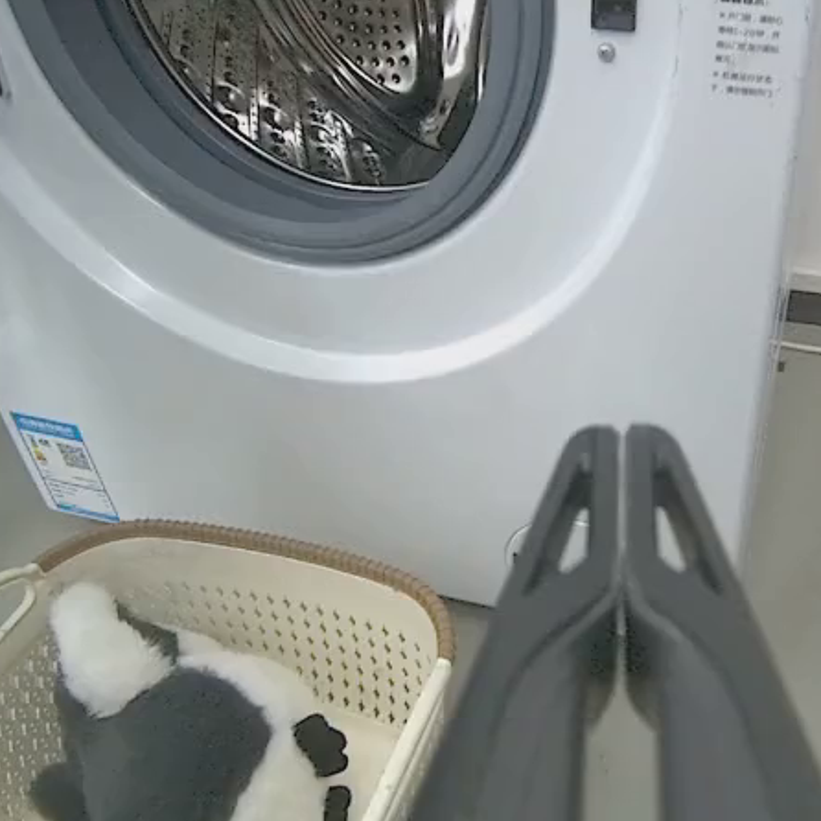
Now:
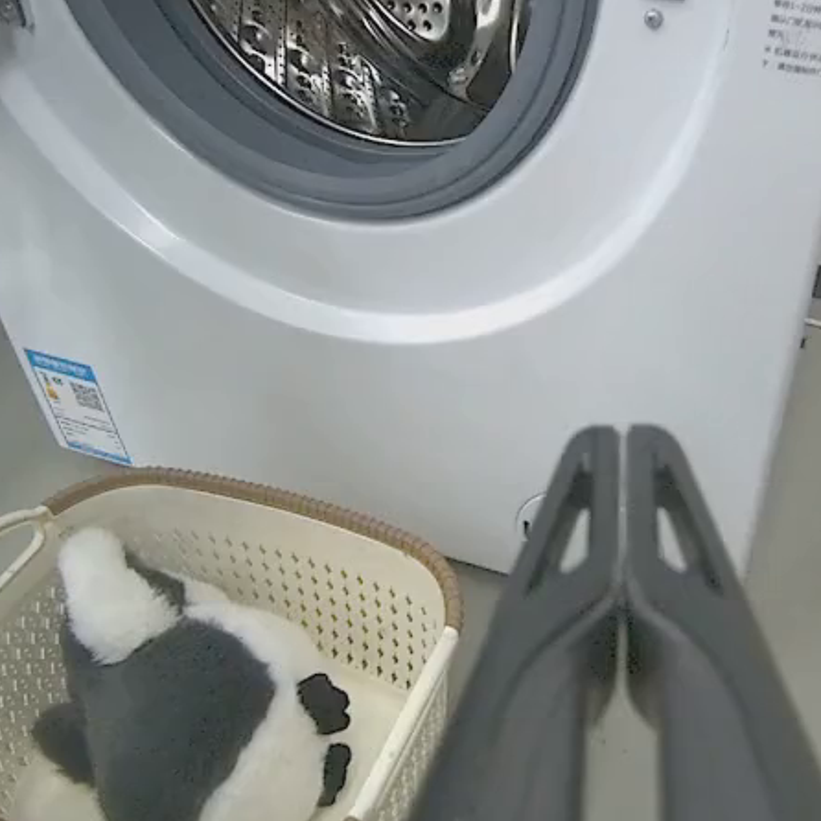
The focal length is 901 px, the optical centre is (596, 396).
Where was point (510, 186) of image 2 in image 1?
[480, 221]
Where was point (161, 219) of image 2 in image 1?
[141, 276]
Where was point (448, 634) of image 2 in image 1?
[441, 665]
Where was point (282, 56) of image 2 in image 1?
[255, 114]
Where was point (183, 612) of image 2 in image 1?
[176, 661]
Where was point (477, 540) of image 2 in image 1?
[467, 575]
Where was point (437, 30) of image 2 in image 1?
[405, 82]
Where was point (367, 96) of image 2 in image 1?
[340, 149]
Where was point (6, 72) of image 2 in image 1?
out of view
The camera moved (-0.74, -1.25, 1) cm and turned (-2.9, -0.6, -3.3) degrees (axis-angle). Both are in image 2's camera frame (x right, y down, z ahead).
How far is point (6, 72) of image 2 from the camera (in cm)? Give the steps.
In image 1: out of view, so can't triangulate
Depth ≈ 56.9 cm
